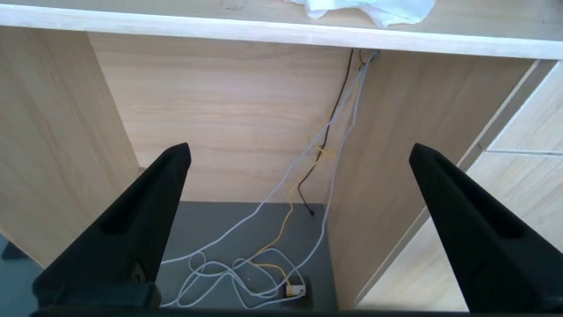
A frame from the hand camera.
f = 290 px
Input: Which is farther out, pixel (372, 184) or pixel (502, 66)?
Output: Pixel (372, 184)
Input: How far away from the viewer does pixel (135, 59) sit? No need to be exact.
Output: 32 inches
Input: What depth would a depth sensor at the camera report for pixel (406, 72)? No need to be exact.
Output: 24 inches
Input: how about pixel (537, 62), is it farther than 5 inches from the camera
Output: Yes
